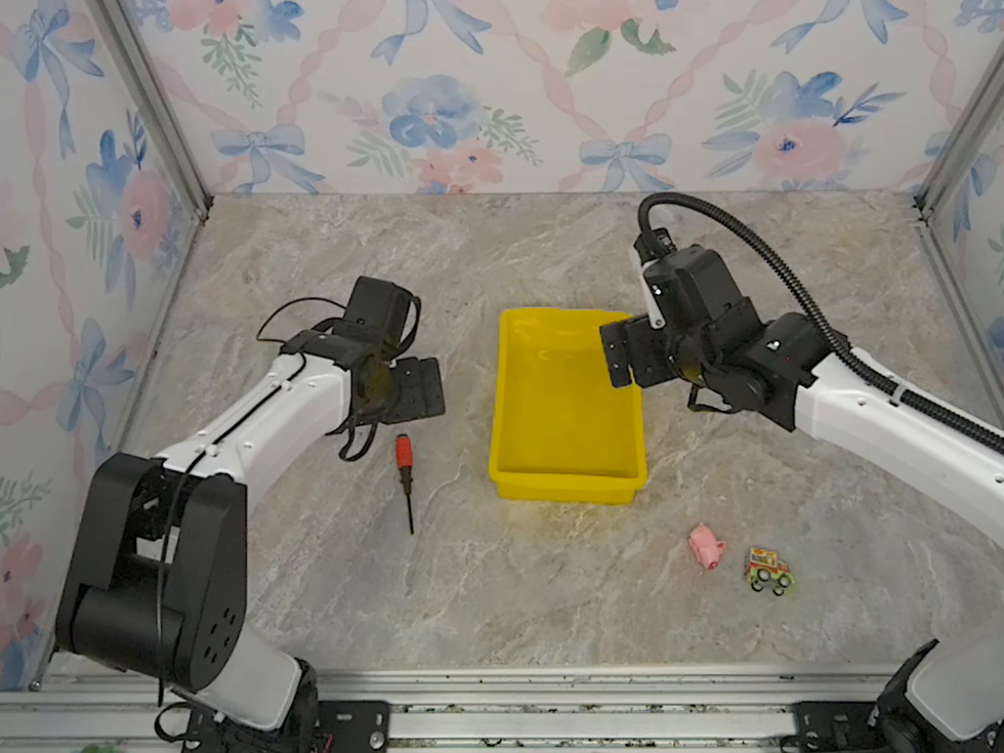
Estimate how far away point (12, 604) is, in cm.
81.8
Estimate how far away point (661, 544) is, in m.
0.887
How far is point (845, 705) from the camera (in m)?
0.769
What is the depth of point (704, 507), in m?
0.913
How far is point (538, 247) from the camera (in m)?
1.163
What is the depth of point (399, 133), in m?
1.172
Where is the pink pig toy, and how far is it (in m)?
(703, 542), 0.860 m
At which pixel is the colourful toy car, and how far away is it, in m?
(762, 569), 0.840 m
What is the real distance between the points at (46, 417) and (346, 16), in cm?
61.2
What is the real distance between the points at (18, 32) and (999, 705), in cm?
110.4
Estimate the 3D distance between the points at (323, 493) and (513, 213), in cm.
51.3
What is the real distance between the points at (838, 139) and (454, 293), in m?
0.631
